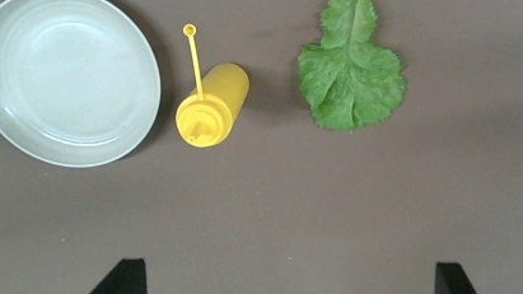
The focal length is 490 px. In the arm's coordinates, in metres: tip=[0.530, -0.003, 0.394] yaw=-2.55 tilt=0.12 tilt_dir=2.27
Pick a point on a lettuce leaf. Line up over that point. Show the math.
Lettuce leaf: pixel (353, 61)
Where the gripper would land: (309, 69)
Error right in the image ≈ 0.047 m
Error up in the image ≈ 0.007 m
Image right, in the arm's axes = (cos(yaw), sin(yaw)) = (cos(-2.55), sin(-2.55)) = (-0.830, -0.558)
Image up, in the arm's axes = (-sin(yaw), cos(yaw)) = (0.558, -0.830)
Move = error right * image right + error up * image up = 0.047 * (-0.830, -0.558) + 0.007 * (0.558, -0.830) = (-0.035, -0.032) m
New position = tip + move = (0.530, -0.003) + (-0.035, -0.032) = (0.495, -0.035) m
Distance to move = sqrt((-0.035)^2 + (-0.032)^2) = 0.047 m
Lined up already (within 0.02 m)? 0.047 >= 0.02, so no
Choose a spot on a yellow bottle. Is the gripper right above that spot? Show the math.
Yellow bottle: pixel (210, 106)
Where the gripper would land: (309, 69)
Error right in the image ≈ -0.079 m
Error up in the image ≈ -0.007 m
Image right, in the arm's axes = (cos(yaw), sin(yaw)) = (cos(-2.55), sin(-2.55)) = (-0.830, -0.558)
Image up, in the arm's axes = (-sin(yaw), cos(yaw)) = (0.558, -0.830)
Move = error right * image right + error up * image up = -0.079 * (-0.830, -0.558) + (-0.007) * (0.558, -0.830) = (0.062, 0.050) m
New position = tip + move = (0.530, -0.003) + (0.062, 0.050) = (0.592, 0.047) m
Distance to move = sqrt(0.062^2 + 0.050^2) = 0.080 m
Lined up (within 0.02 m)? 0.080 >= 0.02, so no
